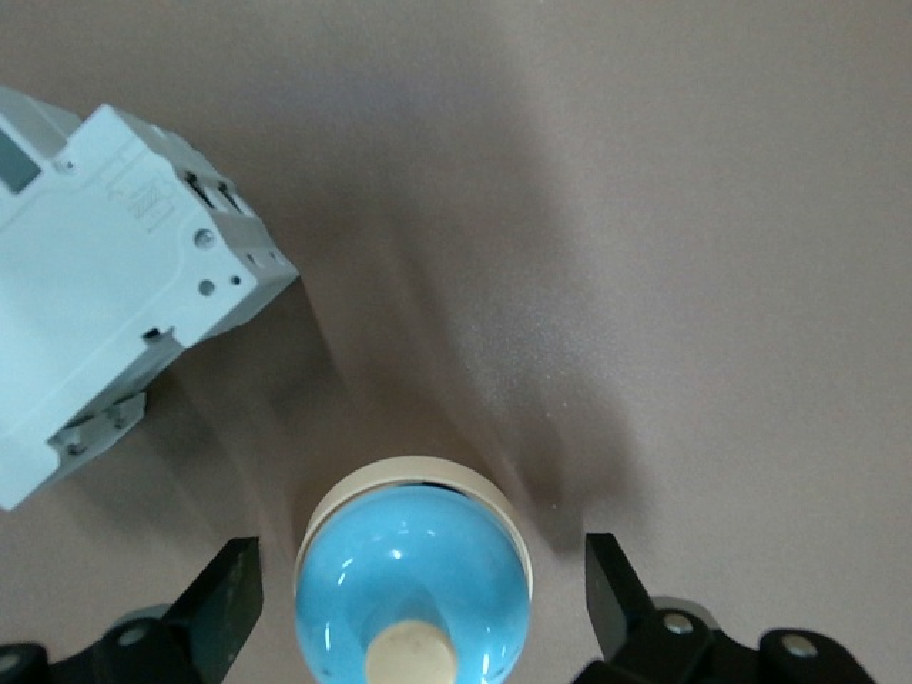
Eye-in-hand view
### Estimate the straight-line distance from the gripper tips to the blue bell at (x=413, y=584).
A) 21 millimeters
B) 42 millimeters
B)

